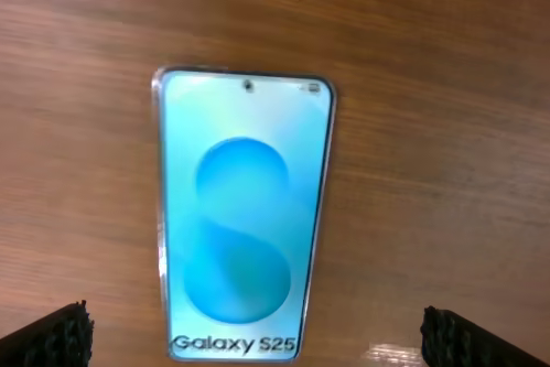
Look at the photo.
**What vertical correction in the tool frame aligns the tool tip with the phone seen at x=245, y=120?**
36 millimeters up

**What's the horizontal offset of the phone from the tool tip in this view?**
7 millimeters to the left

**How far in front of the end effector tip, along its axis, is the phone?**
78 millimeters

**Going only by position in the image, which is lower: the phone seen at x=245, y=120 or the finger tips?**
the finger tips

